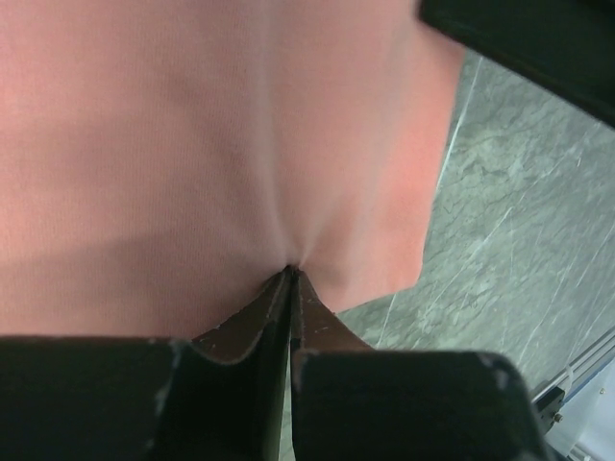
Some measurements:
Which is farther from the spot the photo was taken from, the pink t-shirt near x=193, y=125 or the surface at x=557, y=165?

The surface at x=557, y=165

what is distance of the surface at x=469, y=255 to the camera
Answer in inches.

9.5in

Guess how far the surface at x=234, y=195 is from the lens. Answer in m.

0.121m

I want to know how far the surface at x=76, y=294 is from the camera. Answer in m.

0.107m

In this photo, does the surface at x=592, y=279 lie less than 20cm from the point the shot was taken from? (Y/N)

N

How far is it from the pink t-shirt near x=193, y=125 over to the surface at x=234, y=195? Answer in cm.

2.5cm

